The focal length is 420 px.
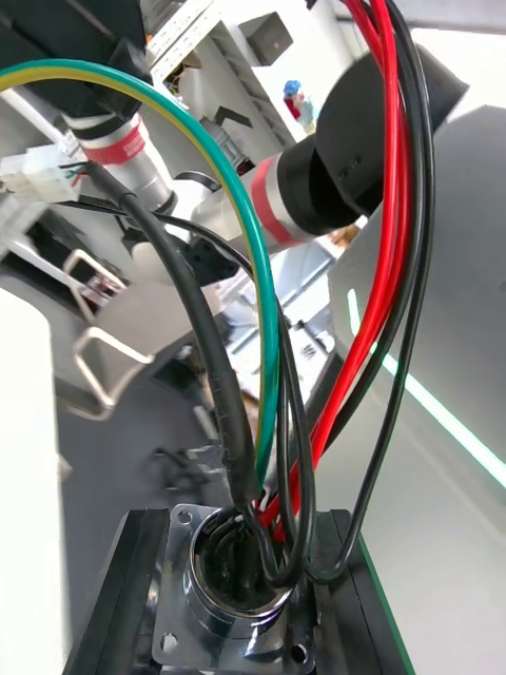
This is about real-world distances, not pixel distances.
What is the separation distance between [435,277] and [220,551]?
0.133 metres

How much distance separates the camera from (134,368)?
4.359ft

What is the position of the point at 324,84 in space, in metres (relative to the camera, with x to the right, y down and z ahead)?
(0.536, -1.804, 2.942)

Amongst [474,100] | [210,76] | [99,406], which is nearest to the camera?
[474,100]

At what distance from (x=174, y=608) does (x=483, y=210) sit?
165 millimetres

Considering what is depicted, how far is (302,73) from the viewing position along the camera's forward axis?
9.222 ft

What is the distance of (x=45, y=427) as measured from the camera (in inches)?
26.20

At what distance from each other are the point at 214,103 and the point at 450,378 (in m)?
2.972

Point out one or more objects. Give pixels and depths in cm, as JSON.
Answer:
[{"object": "flanged socket", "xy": [224, 581], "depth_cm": 8.8}]

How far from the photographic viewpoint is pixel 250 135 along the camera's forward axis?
2.927m

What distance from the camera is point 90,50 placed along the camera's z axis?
20.2cm

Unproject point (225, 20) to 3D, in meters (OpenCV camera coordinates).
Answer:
(-0.133, -1.718, 2.224)

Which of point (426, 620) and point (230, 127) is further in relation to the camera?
point (230, 127)

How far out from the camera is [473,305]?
0.152 meters

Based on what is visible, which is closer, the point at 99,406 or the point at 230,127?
the point at 99,406

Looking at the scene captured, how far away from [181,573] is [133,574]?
0.011 meters

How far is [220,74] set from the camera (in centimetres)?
259.4

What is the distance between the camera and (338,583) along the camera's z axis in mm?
88
